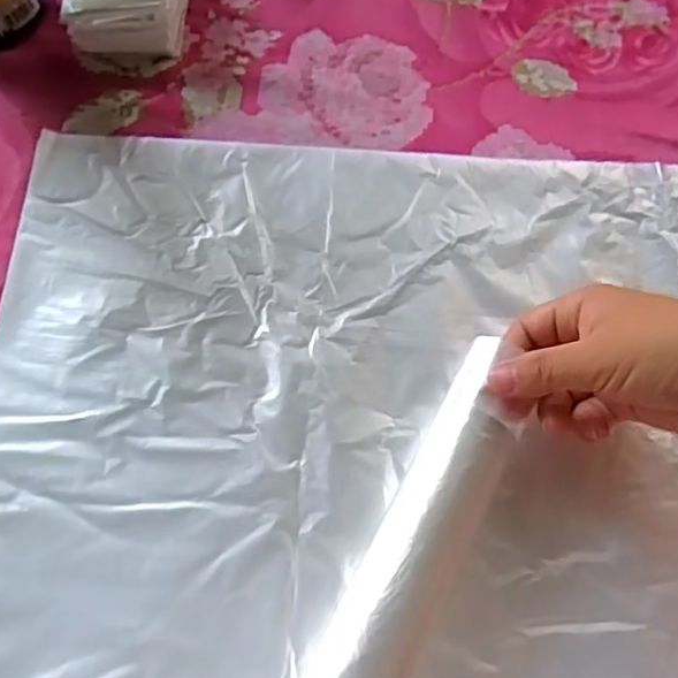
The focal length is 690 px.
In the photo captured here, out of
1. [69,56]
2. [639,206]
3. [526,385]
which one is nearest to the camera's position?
[526,385]

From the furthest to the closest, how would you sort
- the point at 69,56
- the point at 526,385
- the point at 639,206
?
the point at 69,56 > the point at 639,206 > the point at 526,385

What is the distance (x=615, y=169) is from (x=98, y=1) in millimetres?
331

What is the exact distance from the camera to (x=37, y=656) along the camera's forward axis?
1.071ft

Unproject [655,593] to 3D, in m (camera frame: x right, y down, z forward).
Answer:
(0.146, 0.116, 0.332)

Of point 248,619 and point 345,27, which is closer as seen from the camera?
point 248,619

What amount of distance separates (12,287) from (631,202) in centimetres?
35.6

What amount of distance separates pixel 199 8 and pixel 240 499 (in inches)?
12.64

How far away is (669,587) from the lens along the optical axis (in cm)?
33.3

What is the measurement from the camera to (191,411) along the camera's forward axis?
0.36m

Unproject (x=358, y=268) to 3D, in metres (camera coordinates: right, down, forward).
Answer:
(0.011, -0.040, 0.384)

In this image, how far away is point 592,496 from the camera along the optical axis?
1.132 feet

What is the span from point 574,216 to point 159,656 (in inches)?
12.27

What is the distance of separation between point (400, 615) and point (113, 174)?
0.941 feet

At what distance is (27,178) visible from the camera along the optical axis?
16.23 inches

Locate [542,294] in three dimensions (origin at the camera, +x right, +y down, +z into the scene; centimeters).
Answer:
(11.0, -2.5, 37.4)

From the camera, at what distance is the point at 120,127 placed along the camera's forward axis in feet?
1.38

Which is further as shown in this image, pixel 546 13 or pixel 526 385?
pixel 546 13

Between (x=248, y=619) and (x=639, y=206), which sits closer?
(x=248, y=619)

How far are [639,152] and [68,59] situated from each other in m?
0.37

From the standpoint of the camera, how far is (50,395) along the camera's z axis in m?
0.36

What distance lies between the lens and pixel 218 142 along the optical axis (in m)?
0.41

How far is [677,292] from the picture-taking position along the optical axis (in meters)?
0.38
